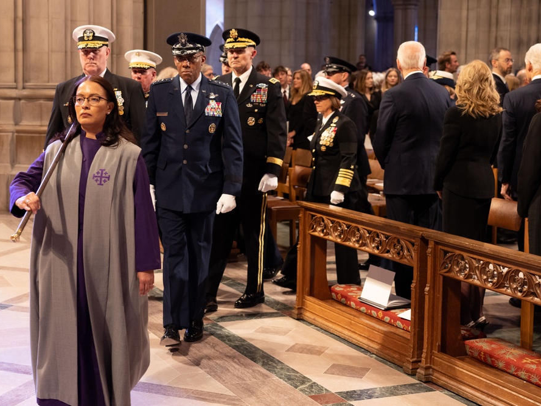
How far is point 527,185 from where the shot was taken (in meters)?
4.37

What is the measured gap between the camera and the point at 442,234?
4.37 m

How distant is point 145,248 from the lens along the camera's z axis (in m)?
3.46

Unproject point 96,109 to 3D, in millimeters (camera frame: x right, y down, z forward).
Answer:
(-759, -406, 3453)

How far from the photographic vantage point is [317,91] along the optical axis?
5981 mm

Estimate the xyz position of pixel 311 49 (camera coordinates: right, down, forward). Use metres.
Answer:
(0.96, -3.63, 18.75)

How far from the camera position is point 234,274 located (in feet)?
23.0

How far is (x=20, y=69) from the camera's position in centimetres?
1005

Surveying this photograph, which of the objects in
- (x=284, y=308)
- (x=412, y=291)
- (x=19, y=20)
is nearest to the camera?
(x=412, y=291)

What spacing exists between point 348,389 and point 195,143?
1.78 metres

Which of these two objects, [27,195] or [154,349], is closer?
[27,195]

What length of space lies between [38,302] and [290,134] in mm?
7380

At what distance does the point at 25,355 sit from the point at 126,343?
5.21 feet

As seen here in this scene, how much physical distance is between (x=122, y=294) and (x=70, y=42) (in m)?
7.17

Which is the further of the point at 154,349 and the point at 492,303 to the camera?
the point at 492,303

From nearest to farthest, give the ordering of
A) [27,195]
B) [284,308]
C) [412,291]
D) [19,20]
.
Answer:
[27,195]
[412,291]
[284,308]
[19,20]

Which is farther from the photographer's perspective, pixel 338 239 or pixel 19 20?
pixel 19 20

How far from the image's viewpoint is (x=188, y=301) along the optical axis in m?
4.96

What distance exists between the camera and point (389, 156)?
5.72 meters

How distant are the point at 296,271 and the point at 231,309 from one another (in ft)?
2.44

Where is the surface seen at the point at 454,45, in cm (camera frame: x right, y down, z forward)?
(336, -287, 1455)

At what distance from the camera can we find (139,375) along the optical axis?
361cm

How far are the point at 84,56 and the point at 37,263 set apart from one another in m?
2.63
